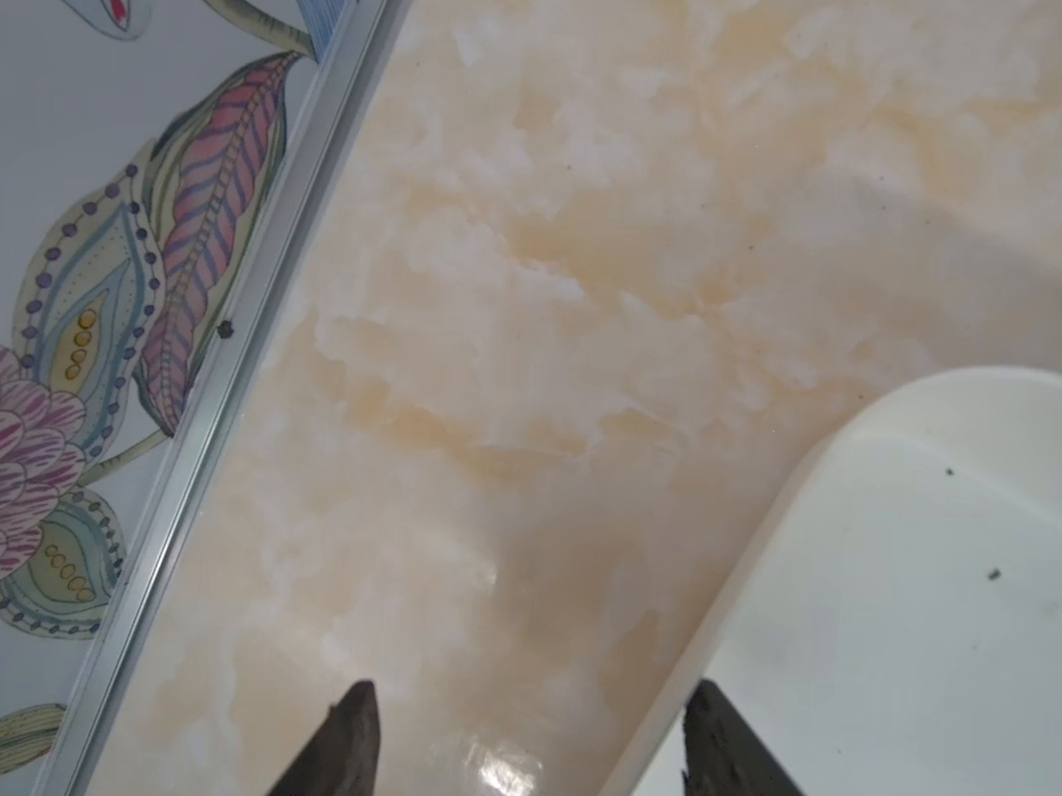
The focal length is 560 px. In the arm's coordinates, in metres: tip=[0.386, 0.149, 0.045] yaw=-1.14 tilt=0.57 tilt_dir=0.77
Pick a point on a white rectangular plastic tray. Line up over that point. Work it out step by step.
White rectangular plastic tray: pixel (1019, 633)
Spot straight below the gripper: (569, 638)
Offset right in the picture ≈ 0.090 m
Offset up in the picture ≈ 0.007 m
Picture right, in the arm's axes = (cos(yaw), sin(yaw)) = (cos(-1.14), sin(-1.14)) = (0.418, -0.909)
Picture up, in the arm's axes = (-sin(yaw), cos(yaw)) = (0.909, 0.418)
Move = offset right · picture right + offset up · picture up = 0.090 · (0.418, -0.909) + 0.007 · (0.909, 0.418) = (0.044, -0.079) m
Goal = tip + move = (0.386, 0.149) + (0.044, -0.079) = (0.430, 0.070) m
Distance to move = √(0.044² + (-0.079)²) = 0.090 m
Lined up before the move (within 0.02 m)? 0.090 ≥ 0.02, so no
